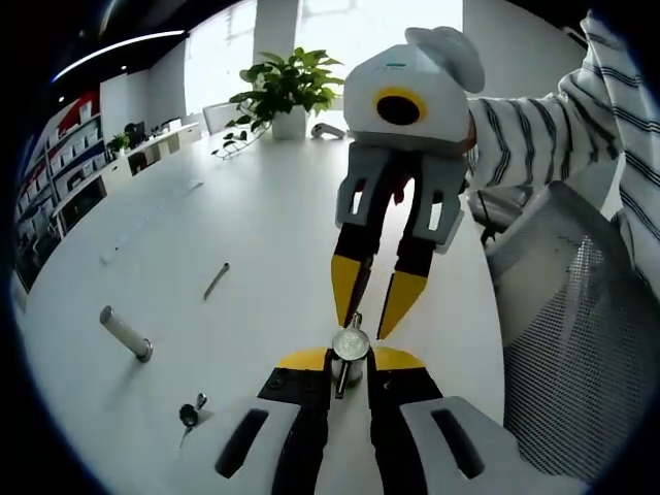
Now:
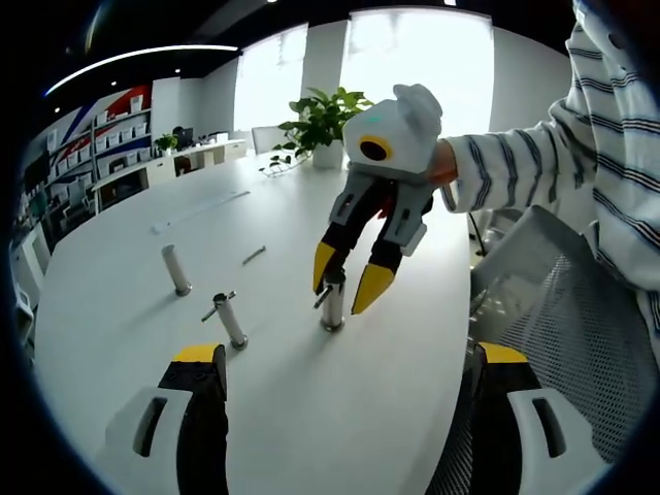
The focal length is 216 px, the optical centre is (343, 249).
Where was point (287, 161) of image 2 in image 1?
[242, 137]
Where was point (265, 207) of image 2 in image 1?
[223, 201]
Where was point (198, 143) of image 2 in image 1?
[151, 136]
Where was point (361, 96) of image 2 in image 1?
[323, 54]
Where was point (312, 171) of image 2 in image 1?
[273, 144]
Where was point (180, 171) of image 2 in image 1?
[137, 169]
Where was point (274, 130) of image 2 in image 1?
[226, 106]
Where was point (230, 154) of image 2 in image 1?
[185, 139]
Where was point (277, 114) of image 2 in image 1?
[230, 91]
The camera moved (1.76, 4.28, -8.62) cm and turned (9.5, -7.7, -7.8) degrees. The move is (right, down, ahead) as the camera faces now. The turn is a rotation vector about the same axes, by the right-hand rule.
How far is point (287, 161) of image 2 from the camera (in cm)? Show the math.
Match in image 1: (242, 137)
Lens distortion: too large to triangulate
Depth by eye: about 69.7 cm
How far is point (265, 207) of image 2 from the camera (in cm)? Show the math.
Match in image 1: (223, 201)
Lens distortion: too large to triangulate
Depth by eye: about 47.0 cm
